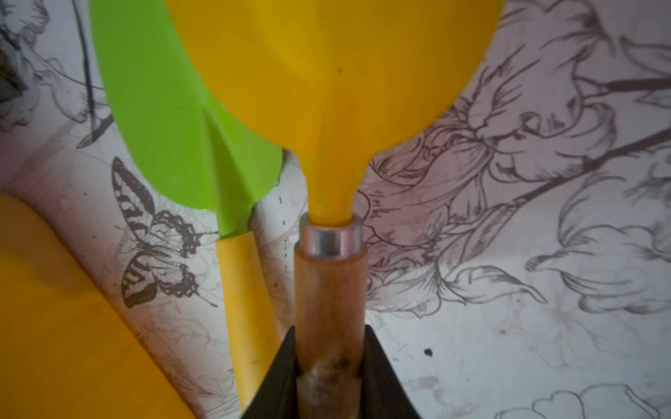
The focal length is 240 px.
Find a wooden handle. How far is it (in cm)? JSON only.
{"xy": [327, 396], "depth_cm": 6.8}
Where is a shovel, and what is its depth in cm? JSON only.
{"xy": [201, 157], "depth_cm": 10.7}
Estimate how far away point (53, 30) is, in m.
0.105
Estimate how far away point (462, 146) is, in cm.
9.0
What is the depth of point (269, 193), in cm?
11.0
